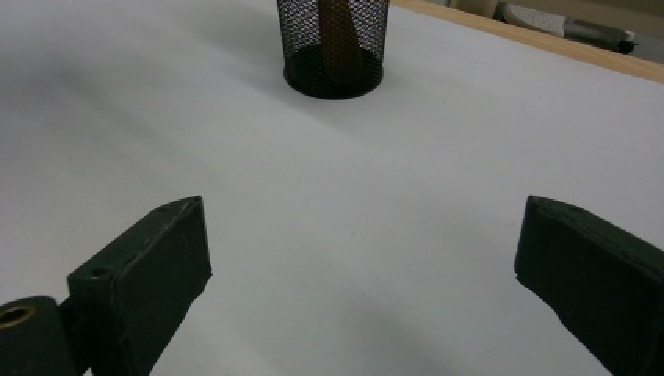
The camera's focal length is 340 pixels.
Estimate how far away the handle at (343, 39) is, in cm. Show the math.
Real size ~ 2.5 cm
Endpoints: (321, 42), (357, 38)
Size in pixels = sqrt((357 - 321)**2 + (42 - 38)**2) = 36 px
Distance = focal length * real size / size in pixels = 340 * 2.5 / 36 = 23.6 cm
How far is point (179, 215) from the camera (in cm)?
7.8
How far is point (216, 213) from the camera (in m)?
0.187
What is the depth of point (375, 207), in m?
0.192
